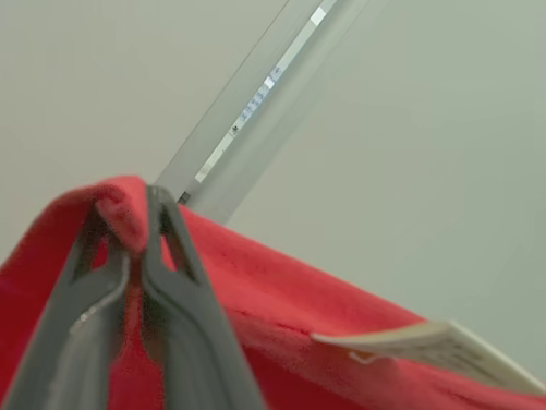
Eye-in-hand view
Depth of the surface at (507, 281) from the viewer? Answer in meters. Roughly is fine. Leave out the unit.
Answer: 0.75
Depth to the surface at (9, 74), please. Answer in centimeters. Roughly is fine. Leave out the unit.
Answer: 34
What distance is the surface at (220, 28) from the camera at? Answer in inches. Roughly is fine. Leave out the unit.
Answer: 17
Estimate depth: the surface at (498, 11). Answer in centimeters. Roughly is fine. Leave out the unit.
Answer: 62
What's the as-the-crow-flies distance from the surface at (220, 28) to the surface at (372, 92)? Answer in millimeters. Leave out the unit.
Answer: 180
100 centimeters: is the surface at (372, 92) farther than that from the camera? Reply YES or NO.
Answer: NO
